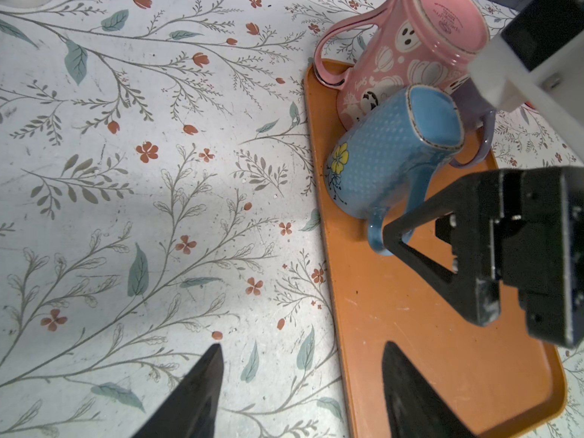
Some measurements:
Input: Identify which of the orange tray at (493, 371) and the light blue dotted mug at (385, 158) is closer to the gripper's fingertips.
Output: The light blue dotted mug
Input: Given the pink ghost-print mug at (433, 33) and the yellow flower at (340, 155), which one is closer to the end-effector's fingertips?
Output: The yellow flower
